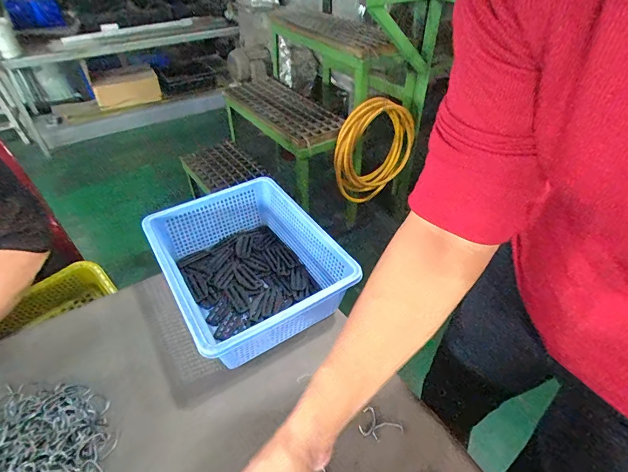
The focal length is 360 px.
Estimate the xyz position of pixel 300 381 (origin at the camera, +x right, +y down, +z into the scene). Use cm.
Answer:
(-1.8, 20.0, 49.5)

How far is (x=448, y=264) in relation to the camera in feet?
1.00

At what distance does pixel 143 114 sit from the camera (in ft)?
7.67

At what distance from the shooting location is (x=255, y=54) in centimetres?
227.4

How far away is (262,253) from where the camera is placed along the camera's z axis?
2.186 ft

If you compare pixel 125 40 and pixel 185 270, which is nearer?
pixel 185 270

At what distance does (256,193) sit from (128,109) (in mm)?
2092

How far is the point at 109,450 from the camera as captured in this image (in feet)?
1.41

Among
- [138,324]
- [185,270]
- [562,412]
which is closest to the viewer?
[562,412]

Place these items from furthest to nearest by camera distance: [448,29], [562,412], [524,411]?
[448,29] > [524,411] > [562,412]

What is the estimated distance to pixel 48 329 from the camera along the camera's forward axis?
1.788 feet

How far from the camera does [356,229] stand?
1960mm

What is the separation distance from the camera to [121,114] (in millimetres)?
2276

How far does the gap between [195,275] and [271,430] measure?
293mm

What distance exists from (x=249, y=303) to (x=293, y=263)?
0.10 m

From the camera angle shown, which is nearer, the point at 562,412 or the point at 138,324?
the point at 562,412

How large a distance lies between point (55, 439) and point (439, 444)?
0.45 meters

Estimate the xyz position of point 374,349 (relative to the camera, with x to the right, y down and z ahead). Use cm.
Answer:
(5.1, 9.6, 30.4)

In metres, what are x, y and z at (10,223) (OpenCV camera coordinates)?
(-0.519, -0.021, 0.616)

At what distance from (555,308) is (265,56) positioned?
7.648 feet

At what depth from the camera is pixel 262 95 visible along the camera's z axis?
5.198 feet

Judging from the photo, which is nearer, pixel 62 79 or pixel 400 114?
pixel 400 114

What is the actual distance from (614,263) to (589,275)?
0.02 metres
